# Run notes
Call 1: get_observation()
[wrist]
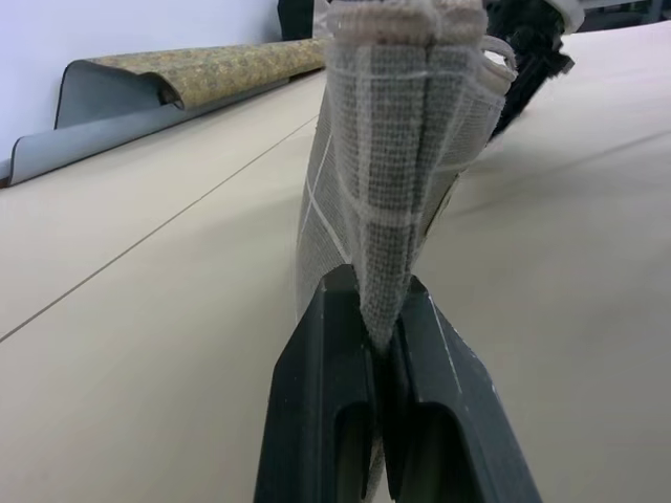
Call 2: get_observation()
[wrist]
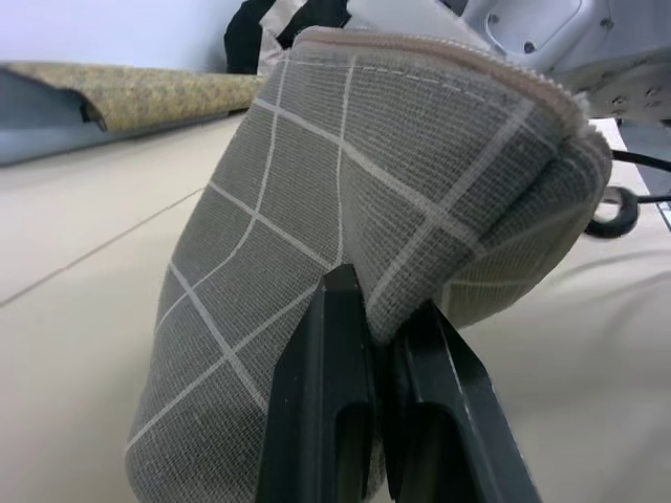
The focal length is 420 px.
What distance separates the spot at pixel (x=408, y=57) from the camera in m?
about 0.082 m
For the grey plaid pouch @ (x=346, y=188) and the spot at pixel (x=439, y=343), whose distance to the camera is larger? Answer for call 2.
the grey plaid pouch @ (x=346, y=188)
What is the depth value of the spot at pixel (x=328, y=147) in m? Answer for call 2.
about 0.110 m
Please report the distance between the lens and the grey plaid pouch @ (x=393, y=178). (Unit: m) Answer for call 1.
about 0.059 m
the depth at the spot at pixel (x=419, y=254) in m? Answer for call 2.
about 0.065 m
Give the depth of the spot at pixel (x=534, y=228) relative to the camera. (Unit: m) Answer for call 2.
about 0.068 m
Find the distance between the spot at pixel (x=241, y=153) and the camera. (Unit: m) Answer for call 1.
about 0.415 m
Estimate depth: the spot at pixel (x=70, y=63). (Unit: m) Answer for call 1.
about 0.555 m
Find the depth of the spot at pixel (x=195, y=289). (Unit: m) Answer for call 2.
about 0.131 m
